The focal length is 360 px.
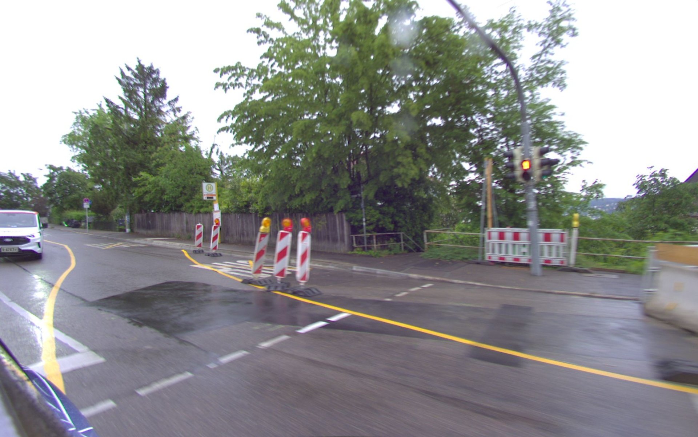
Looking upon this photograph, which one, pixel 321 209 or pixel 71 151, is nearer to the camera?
pixel 321 209

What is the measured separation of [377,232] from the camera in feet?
51.8

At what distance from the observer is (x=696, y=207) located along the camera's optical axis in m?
27.5

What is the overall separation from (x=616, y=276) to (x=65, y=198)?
61.6 m

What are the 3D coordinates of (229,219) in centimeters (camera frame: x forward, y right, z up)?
(2051, -648, -14)

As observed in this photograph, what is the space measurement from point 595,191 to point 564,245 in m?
9.62

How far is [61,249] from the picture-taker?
61.1ft

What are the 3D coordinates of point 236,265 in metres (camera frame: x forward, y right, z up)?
(12.92, -3.81, -1.67)

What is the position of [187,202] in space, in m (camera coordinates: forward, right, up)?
(23.48, -10.13, 0.92)

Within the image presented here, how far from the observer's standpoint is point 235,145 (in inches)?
732

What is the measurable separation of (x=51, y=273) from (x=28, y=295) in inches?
156

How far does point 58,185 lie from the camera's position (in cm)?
5013

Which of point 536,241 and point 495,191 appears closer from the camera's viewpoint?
point 536,241

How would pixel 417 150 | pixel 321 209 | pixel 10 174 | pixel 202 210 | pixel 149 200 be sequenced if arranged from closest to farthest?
1. pixel 321 209
2. pixel 417 150
3. pixel 202 210
4. pixel 149 200
5. pixel 10 174

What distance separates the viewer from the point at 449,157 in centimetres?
1747

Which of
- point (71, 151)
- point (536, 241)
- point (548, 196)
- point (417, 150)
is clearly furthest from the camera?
point (71, 151)

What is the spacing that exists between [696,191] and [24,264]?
138ft

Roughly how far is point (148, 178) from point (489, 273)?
23.2 metres

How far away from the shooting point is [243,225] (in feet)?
64.0

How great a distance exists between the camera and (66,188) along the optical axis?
54022 millimetres

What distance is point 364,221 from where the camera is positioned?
14203 mm

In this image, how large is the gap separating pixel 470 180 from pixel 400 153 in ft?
8.97
